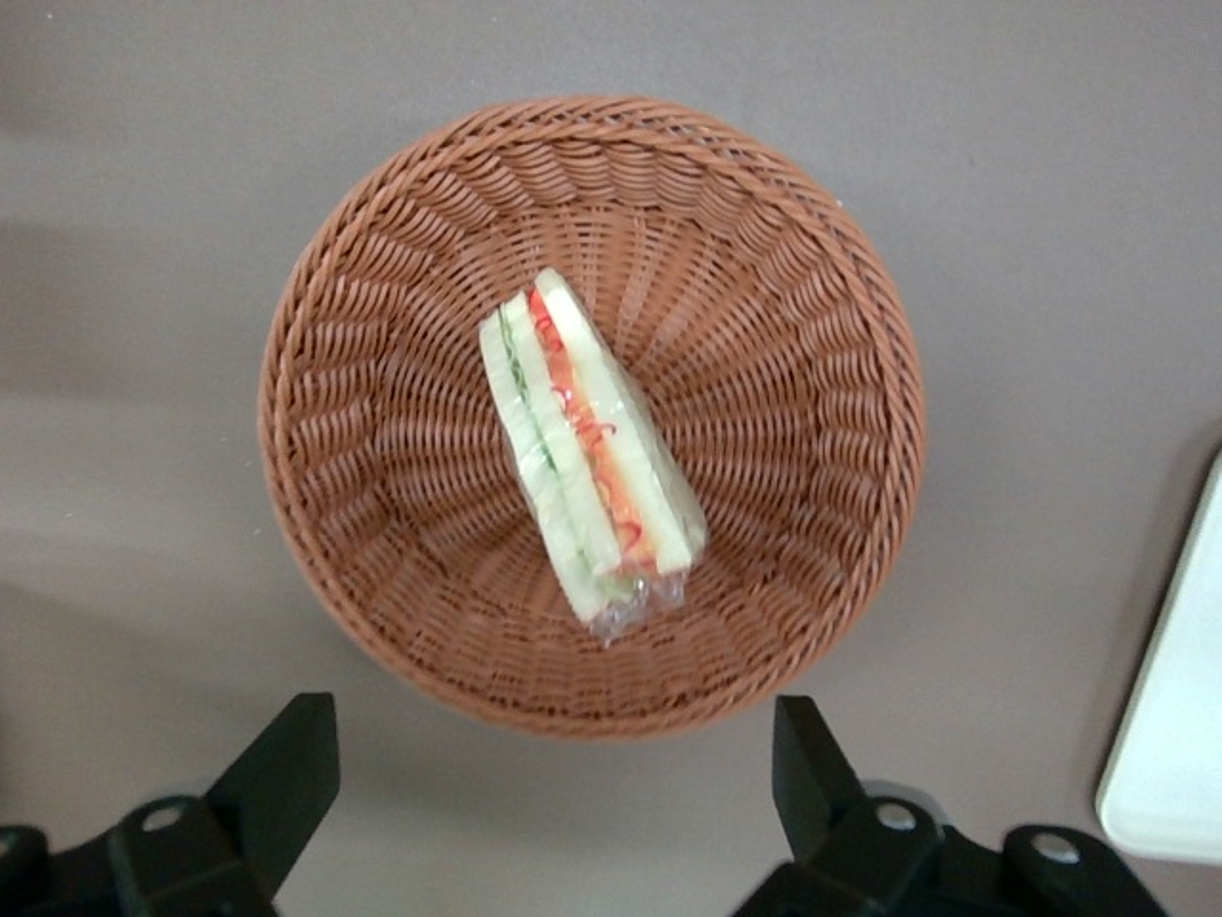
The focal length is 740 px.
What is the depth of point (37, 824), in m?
0.462
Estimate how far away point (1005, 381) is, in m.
0.366
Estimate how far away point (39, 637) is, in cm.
42.5
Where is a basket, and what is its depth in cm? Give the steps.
Position in the image: (346, 287)
Endpoints: (309, 247), (877, 588)
Apparent span = √((877 - 309)² + (588 - 247)²) = 662 px
Physical span ≈ 28.6 cm
Depth = focal length · physical span / apparent span = 740 · 28.6 / 662 = 32.0 cm
